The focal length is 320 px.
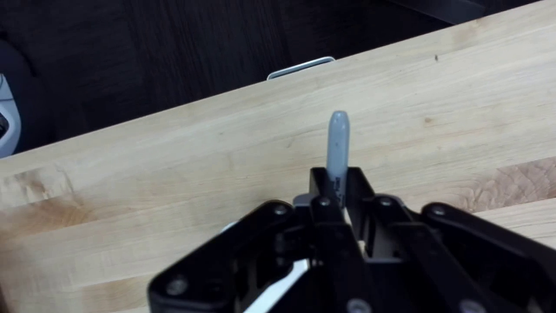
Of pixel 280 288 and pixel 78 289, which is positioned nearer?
pixel 280 288

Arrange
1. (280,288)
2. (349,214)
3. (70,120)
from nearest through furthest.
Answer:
(349,214) < (280,288) < (70,120)

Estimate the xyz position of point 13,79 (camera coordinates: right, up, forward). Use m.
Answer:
(-1.038, 0.304, 1.244)

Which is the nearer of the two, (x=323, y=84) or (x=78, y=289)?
(x=323, y=84)

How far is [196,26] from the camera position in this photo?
1.233m

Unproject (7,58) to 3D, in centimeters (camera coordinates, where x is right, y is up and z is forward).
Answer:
(-108.6, 39.6, 127.3)

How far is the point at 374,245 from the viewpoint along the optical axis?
0.419 ft

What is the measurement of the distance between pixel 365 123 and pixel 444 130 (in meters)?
0.081

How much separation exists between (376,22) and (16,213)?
113.3 centimetres

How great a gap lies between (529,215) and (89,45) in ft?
4.995

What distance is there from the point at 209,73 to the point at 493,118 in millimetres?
1091

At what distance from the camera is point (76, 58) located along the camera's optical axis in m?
1.329

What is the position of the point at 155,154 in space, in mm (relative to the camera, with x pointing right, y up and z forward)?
(-151, 5, 389)

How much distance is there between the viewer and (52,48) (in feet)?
4.394

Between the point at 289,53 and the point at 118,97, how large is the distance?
733 millimetres

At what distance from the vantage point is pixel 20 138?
48.91 inches

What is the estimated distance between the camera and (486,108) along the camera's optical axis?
32.5cm

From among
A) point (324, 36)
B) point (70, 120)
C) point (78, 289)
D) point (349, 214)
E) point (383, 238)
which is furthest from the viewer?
point (70, 120)

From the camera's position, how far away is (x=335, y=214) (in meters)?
0.119

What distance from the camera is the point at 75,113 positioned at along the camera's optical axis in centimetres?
136.7

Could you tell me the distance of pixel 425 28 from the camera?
1.105m

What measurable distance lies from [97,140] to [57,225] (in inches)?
5.26

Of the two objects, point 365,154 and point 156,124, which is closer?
point 365,154
